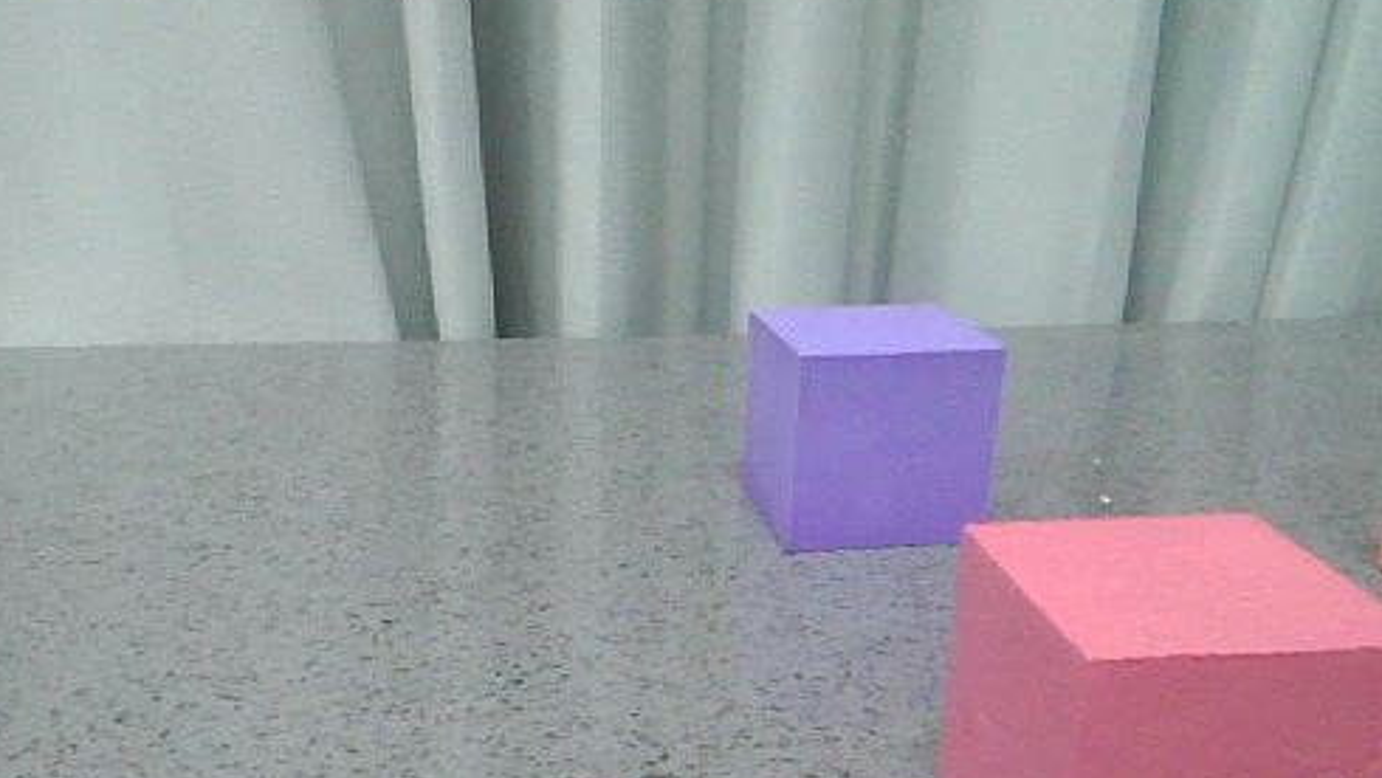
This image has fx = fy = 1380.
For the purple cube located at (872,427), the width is 79 millimetres.
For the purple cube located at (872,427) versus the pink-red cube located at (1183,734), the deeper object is the purple cube.
